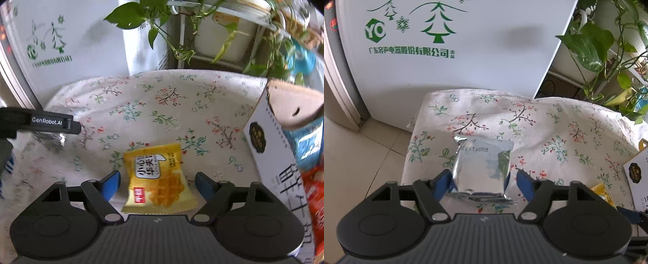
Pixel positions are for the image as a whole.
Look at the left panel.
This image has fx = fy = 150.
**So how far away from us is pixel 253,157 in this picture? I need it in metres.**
~0.172 metres

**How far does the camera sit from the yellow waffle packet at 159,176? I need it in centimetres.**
~14.4 centimetres

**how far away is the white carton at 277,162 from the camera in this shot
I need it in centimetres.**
~11.8 centimetres

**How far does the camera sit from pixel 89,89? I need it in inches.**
~11.0 inches

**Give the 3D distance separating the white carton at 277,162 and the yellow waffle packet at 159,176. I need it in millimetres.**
~126 millimetres

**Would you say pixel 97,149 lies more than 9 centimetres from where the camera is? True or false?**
True

